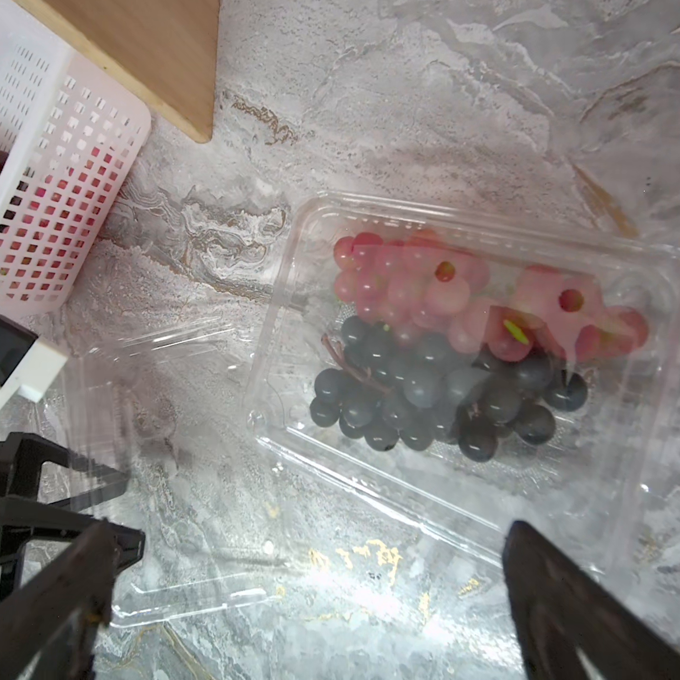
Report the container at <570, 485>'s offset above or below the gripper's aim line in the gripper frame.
Down 71 millimeters
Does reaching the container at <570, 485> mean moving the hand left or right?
Right
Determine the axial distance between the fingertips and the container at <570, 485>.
83 millimeters
